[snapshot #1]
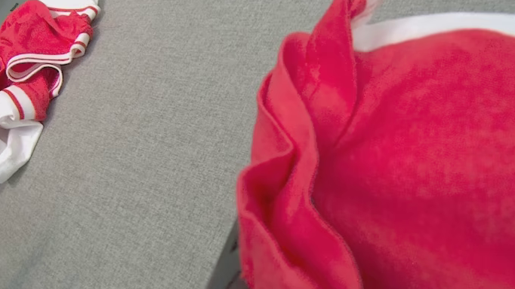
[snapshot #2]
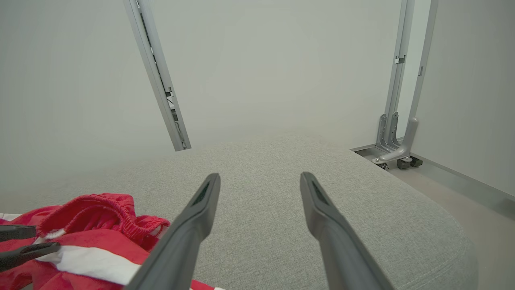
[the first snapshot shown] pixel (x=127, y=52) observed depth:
32 cm.
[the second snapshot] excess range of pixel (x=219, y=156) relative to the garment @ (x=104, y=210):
23 cm.
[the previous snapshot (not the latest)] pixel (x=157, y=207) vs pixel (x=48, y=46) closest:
Pixel (x=157, y=207).
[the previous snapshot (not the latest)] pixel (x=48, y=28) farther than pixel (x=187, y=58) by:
9 cm.
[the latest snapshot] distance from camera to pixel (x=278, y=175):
36 cm.
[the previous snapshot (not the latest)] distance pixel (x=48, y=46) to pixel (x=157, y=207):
23 cm.
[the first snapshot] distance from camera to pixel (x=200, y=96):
25 cm.
